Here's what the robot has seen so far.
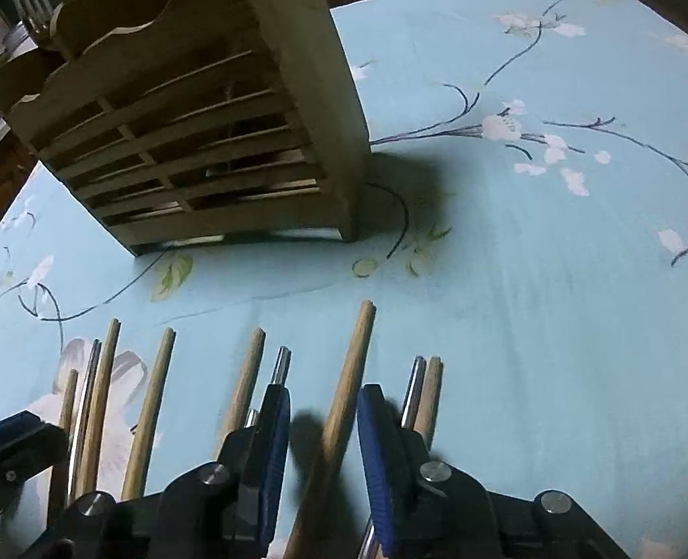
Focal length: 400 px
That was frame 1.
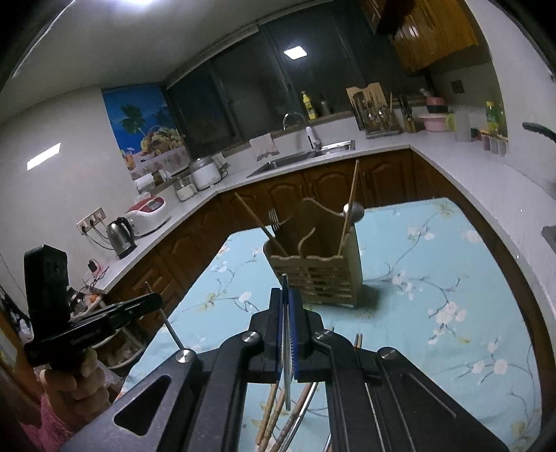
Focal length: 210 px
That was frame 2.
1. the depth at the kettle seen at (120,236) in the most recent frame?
100.7 cm
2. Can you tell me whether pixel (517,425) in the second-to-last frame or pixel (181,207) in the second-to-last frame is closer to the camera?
pixel (517,425) in the second-to-last frame
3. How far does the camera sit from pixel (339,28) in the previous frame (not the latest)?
33.1 cm
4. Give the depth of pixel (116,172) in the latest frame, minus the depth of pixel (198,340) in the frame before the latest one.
112.7 cm
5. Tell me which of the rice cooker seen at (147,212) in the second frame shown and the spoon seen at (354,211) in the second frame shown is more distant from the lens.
the rice cooker
